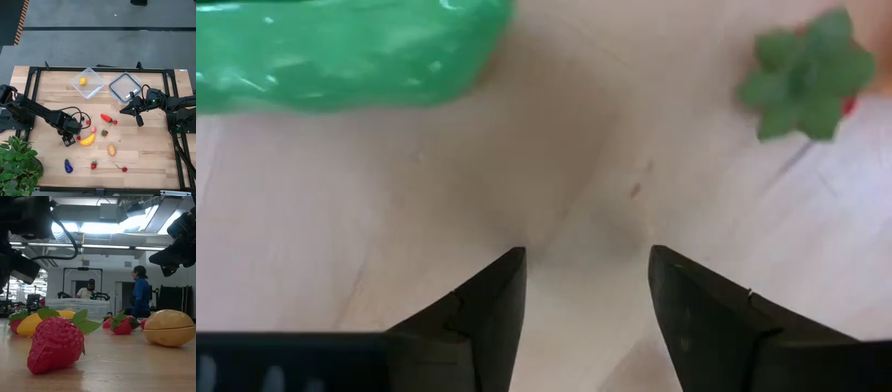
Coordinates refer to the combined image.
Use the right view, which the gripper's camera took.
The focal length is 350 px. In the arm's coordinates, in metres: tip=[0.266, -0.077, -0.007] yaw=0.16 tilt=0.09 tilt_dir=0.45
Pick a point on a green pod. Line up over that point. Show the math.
Green pod: at (337, 54)
Going straight down, the gripper lands at: (579, 259)
Error right in the picture ≈ -0.051 m
Error up in the picture ≈ 0.059 m
Picture right, in the arm's axes = (cos(yaw), sin(yaw)) = (cos(0.16), sin(0.16)) = (0.987, 0.159)
Picture up, in the arm's axes = (-sin(yaw), cos(yaw)) = (-0.159, 0.987)
Move = error right × picture right + error up × picture up = -0.051 × (0.987, 0.159) + 0.059 × (-0.159, 0.987) = (-0.060, 0.050) m
Target = tip + move = (0.266, -0.077) + (-0.060, 0.050) = (0.206, -0.027) m
Distance to move = √((-0.060)² + 0.050²) = 0.078 m
Already lined up (within 0.02 m)? 0.078 ≥ 0.02, so no
